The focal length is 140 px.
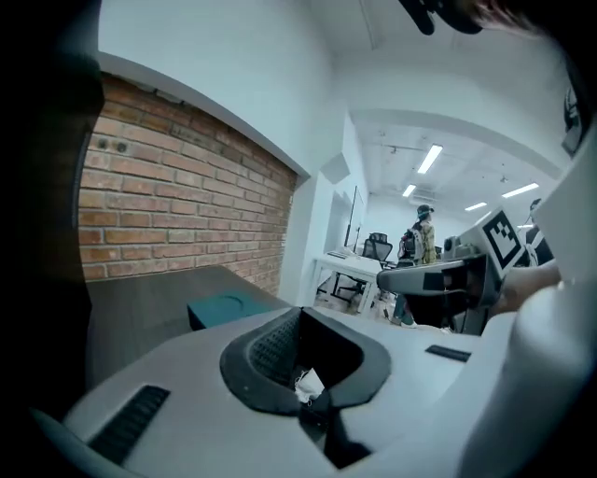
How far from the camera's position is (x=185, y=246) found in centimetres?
50.5

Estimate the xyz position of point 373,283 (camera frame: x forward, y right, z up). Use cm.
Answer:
(104.6, 60.1, -37.2)

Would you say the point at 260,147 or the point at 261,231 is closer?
the point at 260,147

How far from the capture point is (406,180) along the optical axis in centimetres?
368.9

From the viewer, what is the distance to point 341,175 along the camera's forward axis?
1.236 m

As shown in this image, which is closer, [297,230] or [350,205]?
[297,230]

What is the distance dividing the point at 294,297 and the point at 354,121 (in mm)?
1764

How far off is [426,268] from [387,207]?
201.95 inches

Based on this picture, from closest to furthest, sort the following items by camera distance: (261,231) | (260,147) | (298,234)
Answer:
(260,147), (261,231), (298,234)

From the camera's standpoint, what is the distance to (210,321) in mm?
227

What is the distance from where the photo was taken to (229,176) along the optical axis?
2.041 feet

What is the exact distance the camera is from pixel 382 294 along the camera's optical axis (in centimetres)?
228.2

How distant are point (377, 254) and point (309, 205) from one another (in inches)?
72.21

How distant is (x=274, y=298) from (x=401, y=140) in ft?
11.120

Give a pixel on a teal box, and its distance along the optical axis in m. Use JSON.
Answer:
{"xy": [225, 308], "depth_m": 0.279}

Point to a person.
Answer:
[423, 233]

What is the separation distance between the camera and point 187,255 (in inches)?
20.34

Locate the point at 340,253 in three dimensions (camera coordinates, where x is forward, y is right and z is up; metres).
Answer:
(1.648, 0.480, -0.187)

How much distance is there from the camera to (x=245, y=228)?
787mm
